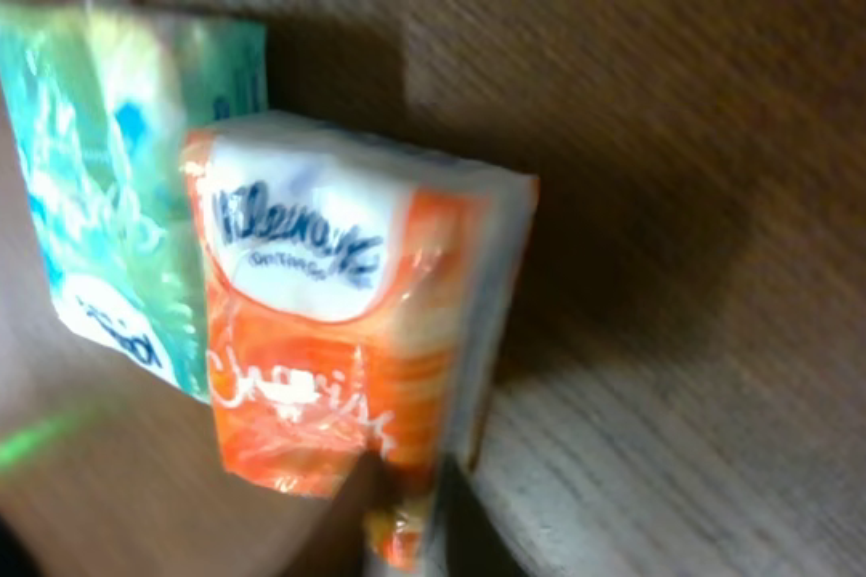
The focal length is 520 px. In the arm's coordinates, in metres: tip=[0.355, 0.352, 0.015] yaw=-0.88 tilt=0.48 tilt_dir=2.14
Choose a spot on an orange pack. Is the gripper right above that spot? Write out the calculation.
Orange pack: at (364, 231)
Where the gripper would land: (403, 477)
Gap right in the picture ≈ -0.002 m
Gap up in the picture ≈ 0.048 m
Picture right, in the arm's axes = (cos(yaw), sin(yaw)) = (cos(-0.88), sin(-0.88)) = (0.637, -0.771)
Picture up, in the arm's axes = (-sin(yaw), cos(yaw)) = (0.771, 0.637)
Move = gap right × picture right + gap up × picture up = -0.002 × (0.637, -0.771) + 0.048 × (0.771, 0.637) = (0.036, 0.032) m
Target = tip + move = (0.355, 0.352) + (0.036, 0.032) = (0.391, 0.384) m
Length of the move = √(0.036² + 0.032²) = 0.048 m
Lined up (within 0.02 m)? 0.048 ≥ 0.02, so no
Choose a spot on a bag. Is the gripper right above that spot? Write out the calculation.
Bag: at (117, 77)
Where the gripper would land: (403, 477)
Gap right in the picture ≈ -0.053 m
Gap up in the picture ≈ 0.068 m
Picture right, in the arm's axes = (cos(yaw), sin(yaw)) = (cos(-0.88), sin(-0.88)) = (0.637, -0.771)
Picture up, in the arm's axes = (-sin(yaw), cos(yaw)) = (0.771, 0.637)
Move = gap right × picture right + gap up × picture up = -0.053 × (0.637, -0.771) + 0.068 × (0.771, 0.637) = (0.019, 0.084) m
Target = tip + move = (0.355, 0.352) + (0.019, 0.084) = (0.374, 0.436) m
Length of the move = √(0.019² + 0.084²) = 0.086 m
Lined up (within 0.02 m)? 0.086 ≥ 0.02, so no
